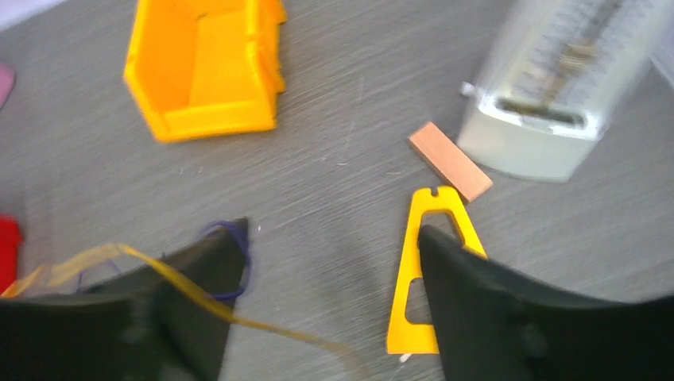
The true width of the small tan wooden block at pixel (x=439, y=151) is 2.7 cm.
